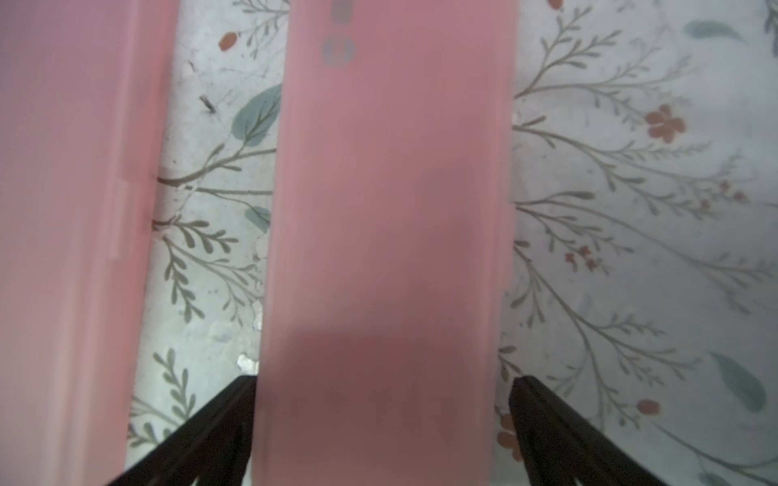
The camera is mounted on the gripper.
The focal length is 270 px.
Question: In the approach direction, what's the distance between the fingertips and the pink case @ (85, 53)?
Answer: 6.8 centimeters

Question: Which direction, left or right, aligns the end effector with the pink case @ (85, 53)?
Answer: left

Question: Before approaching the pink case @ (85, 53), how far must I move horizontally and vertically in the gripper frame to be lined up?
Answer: left by 12.4 centimeters, up by 10.2 centimeters

